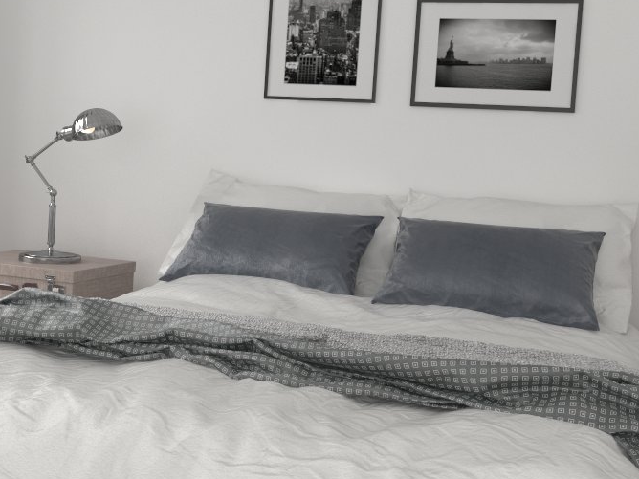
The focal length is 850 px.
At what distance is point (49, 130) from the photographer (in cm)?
441

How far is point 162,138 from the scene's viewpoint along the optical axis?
13.8 ft

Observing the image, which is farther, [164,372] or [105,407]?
[164,372]

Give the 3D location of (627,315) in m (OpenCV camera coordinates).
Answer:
(1.16, 0.29, 3.17)

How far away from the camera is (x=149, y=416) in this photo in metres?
1.78

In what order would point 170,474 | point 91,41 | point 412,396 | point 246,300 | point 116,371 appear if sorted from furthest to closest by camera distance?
point 91,41, point 246,300, point 116,371, point 412,396, point 170,474

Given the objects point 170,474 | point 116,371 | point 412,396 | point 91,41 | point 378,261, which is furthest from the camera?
point 91,41

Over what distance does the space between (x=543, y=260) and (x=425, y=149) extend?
93 cm

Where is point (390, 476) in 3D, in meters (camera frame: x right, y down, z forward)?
(0.13, 0.44, 1.58)

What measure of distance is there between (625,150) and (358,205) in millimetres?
1158

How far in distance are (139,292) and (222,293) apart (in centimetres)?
36

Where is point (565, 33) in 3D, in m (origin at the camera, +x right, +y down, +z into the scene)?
(1.06, -0.88, 3.60)

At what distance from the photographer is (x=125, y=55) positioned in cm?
426

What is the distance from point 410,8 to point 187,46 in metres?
1.12

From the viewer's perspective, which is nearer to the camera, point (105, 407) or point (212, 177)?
point (105, 407)

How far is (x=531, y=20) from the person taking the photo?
3.64m

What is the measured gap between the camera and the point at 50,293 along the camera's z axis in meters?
2.51

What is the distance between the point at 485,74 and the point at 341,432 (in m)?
2.38

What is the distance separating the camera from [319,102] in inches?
156

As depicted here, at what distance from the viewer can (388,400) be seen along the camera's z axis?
203 cm

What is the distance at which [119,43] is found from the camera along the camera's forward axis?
426 centimetres

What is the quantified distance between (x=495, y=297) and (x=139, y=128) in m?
2.09

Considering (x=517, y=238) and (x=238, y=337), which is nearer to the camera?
(x=238, y=337)
